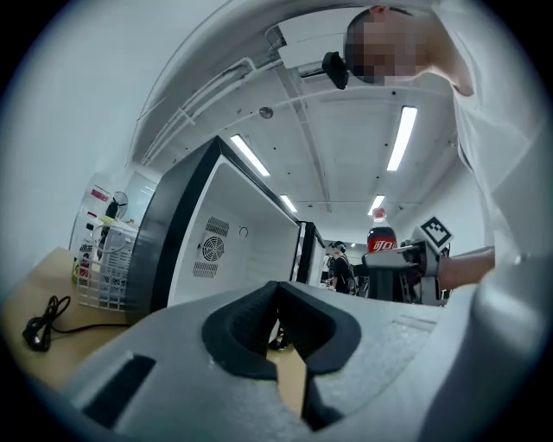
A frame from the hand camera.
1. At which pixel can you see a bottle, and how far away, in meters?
column 380, row 242, 0.204 meters
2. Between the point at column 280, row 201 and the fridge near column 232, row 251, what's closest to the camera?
Of the two, the point at column 280, row 201 and the fridge near column 232, row 251, the one nearest the camera is the point at column 280, row 201.
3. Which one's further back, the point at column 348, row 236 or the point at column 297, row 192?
Comparing the point at column 348, row 236 with the point at column 297, row 192, the object at greater depth is the point at column 348, row 236.
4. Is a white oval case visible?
No.
